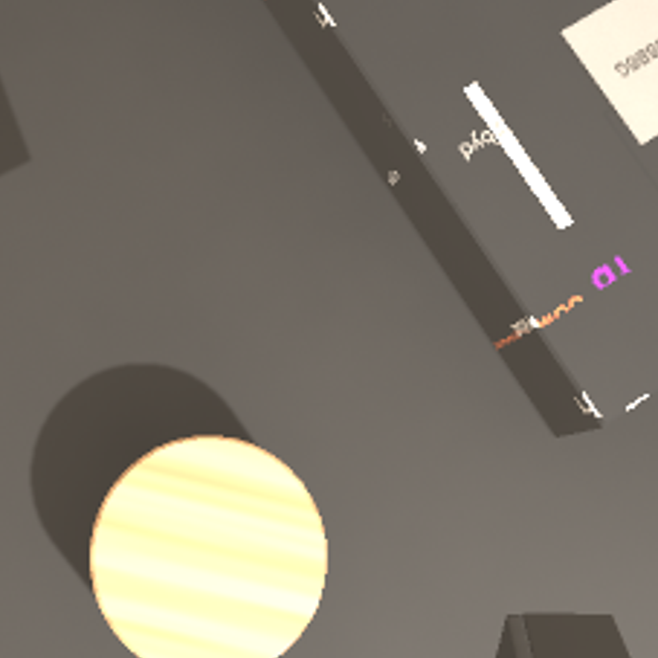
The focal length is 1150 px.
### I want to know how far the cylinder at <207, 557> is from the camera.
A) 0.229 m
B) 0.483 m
A

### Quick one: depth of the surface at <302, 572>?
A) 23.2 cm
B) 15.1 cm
A

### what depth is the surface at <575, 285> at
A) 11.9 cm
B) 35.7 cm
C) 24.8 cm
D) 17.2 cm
C

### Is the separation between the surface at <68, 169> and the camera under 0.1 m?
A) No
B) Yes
A

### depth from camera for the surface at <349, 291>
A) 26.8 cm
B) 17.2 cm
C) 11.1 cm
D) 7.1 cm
A

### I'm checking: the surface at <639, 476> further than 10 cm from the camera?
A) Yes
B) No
A

